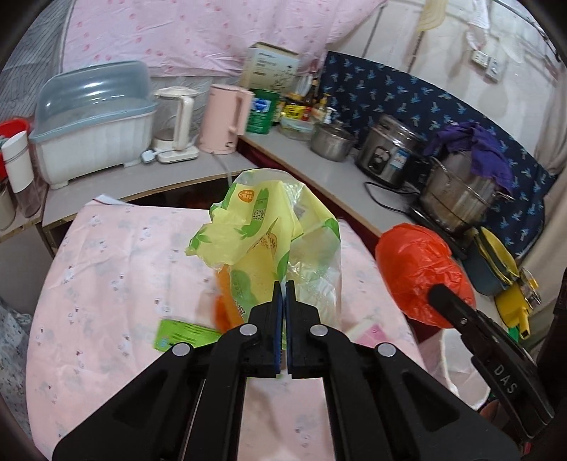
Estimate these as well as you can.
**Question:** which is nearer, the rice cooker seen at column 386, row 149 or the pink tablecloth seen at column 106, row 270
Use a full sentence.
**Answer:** Of the rice cooker seen at column 386, row 149 and the pink tablecloth seen at column 106, row 270, the shallower in depth is the pink tablecloth.

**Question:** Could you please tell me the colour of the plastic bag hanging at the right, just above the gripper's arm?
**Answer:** That plastic bag is red-orange.

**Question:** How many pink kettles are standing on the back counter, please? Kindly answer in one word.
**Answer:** One

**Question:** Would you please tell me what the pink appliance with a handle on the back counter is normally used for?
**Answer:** It looks like an electric kettle, which is normally used for boiling water.

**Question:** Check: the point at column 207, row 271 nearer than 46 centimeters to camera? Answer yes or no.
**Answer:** Yes.

